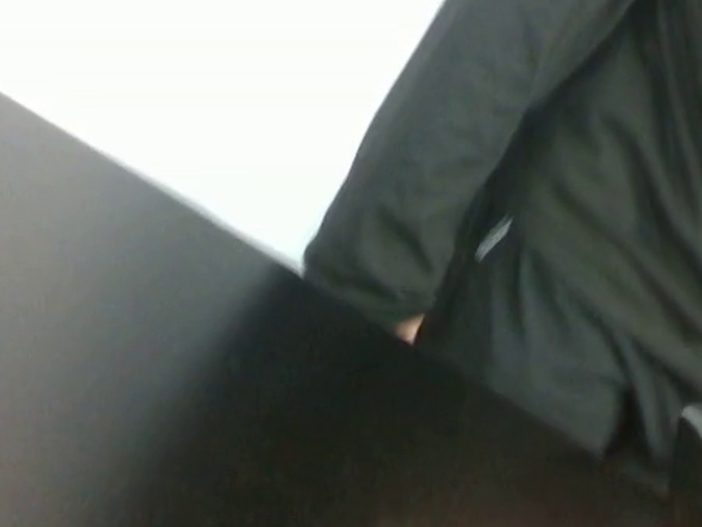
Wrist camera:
| camera-to-point (481, 87) distance | 53 cm |
| point (110, 436) depth from viewpoint | 38 cm |
| point (561, 298) depth value | 62 cm |
| point (110, 436) → point (134, 490) length | 3 cm |
